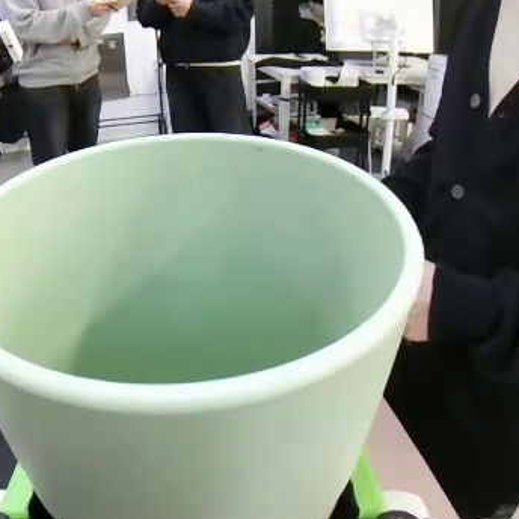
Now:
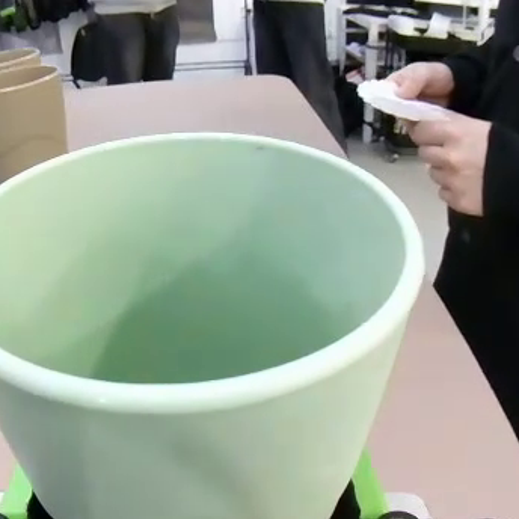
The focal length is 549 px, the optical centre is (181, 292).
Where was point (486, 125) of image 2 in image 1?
[431, 267]
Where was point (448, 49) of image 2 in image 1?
[360, 96]
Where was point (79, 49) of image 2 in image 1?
out of view
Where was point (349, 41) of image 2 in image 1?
[260, 92]
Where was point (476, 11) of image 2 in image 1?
[385, 54]
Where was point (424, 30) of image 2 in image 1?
[336, 79]
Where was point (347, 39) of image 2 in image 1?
[258, 90]
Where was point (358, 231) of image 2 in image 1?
on the gripper
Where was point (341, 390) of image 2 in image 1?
on the gripper
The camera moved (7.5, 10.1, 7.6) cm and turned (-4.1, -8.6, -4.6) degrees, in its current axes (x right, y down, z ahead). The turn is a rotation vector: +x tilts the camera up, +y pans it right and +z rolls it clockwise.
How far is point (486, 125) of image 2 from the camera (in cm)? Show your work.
Same point in image 1: (431, 267)
Lens distortion: too large to triangulate
Depth by eye ≈ 38.9 cm
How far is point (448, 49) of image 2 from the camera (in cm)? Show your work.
Same point in image 1: (360, 96)
Lens distortion: too large to triangulate
Depth by eye ≈ 245.2 cm
